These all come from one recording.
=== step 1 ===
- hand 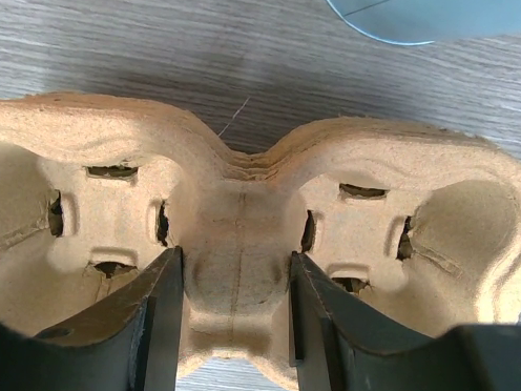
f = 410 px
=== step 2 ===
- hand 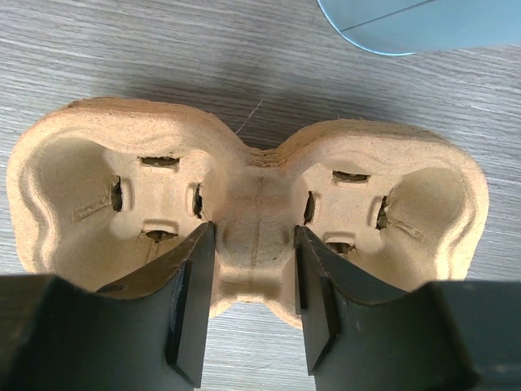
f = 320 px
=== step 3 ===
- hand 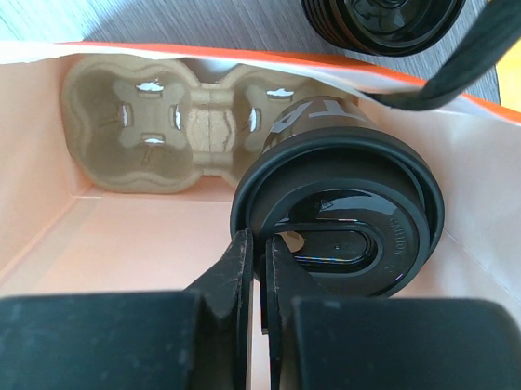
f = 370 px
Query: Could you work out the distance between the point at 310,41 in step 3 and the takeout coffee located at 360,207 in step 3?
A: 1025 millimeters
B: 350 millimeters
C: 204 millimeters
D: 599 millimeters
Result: C: 204 millimeters
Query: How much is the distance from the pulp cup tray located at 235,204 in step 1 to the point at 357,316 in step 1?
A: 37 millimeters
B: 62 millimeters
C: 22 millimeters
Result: B: 62 millimeters
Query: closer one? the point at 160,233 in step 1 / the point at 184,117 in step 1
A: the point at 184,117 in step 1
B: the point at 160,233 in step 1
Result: A: the point at 184,117 in step 1
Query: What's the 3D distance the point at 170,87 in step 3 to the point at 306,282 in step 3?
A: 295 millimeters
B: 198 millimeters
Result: B: 198 millimeters
